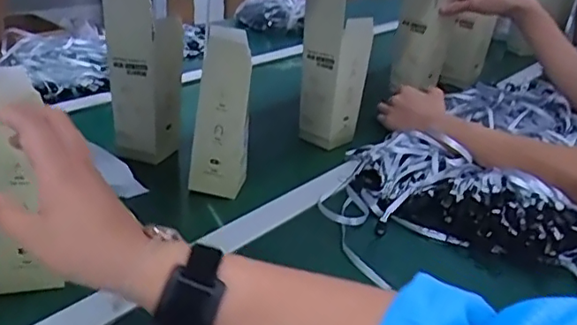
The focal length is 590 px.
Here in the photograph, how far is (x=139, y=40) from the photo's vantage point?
0.72 metres

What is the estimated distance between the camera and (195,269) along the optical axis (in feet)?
1.16

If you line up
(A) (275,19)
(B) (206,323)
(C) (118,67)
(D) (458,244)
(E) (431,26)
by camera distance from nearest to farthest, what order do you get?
(B) (206,323) → (D) (458,244) → (C) (118,67) → (E) (431,26) → (A) (275,19)

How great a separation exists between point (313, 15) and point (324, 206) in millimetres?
291

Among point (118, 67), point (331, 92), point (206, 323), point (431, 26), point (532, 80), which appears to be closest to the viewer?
point (206, 323)

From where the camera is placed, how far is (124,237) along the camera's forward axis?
0.36 m

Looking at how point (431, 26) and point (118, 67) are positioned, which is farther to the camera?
point (431, 26)

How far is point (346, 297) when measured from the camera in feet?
1.22

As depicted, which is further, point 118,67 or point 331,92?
point 331,92

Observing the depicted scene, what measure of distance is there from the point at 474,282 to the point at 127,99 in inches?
18.63

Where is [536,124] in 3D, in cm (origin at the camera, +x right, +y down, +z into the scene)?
(36.7, -5.5, 87.7)

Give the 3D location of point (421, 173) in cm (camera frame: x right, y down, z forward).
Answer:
(16.9, 1.4, 74.9)

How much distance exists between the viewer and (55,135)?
369 millimetres

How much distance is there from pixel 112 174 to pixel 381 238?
328mm

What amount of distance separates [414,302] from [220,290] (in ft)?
0.37

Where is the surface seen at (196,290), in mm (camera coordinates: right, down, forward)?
(-54, 75, 343)

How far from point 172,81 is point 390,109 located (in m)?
0.37

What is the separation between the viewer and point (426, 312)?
320mm

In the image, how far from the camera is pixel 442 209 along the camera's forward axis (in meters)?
0.69

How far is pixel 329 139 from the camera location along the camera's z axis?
2.863 ft

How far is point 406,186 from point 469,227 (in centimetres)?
9.4

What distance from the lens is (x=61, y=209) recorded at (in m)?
0.35

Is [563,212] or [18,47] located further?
[18,47]
